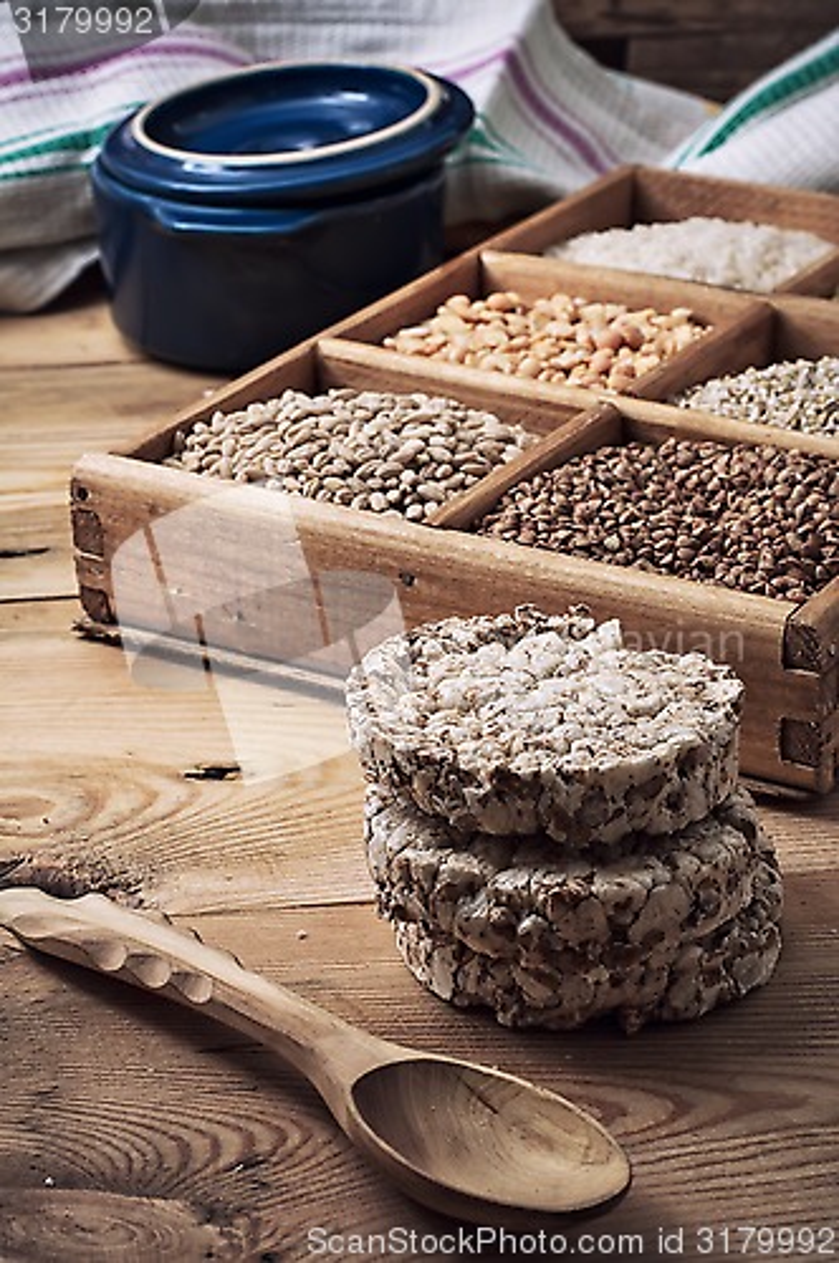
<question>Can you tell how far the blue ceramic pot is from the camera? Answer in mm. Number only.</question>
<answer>1149</answer>
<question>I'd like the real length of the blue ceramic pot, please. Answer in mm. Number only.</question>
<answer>137</answer>
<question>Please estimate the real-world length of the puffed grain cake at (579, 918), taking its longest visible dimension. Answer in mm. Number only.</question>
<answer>93</answer>
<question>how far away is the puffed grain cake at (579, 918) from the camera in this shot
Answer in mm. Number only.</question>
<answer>788</answer>
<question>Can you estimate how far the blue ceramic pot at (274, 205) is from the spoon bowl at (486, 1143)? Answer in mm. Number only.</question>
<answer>470</answer>
